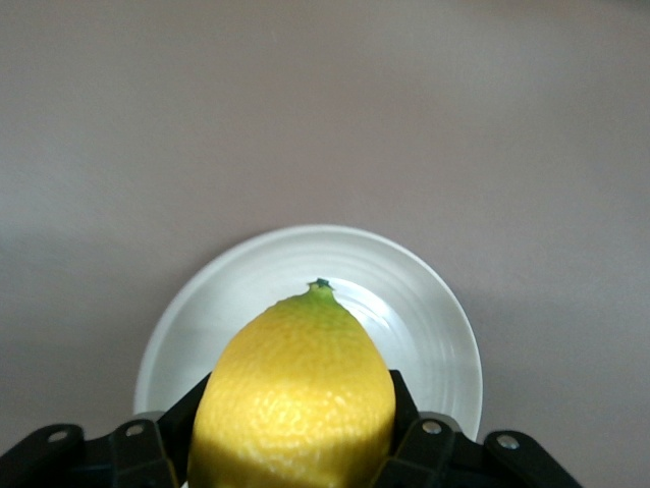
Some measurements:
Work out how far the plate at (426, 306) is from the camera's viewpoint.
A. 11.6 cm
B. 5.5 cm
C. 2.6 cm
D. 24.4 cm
D.
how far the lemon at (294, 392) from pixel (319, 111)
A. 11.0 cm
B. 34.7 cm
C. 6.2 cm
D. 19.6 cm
D.
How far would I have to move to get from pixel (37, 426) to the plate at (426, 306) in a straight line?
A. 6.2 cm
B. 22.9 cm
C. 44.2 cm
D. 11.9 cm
B.
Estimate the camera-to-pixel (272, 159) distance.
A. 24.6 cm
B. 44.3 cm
A.
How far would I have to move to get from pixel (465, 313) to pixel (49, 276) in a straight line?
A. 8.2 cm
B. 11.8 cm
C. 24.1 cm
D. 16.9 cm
C.
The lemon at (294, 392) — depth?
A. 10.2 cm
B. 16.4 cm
A.
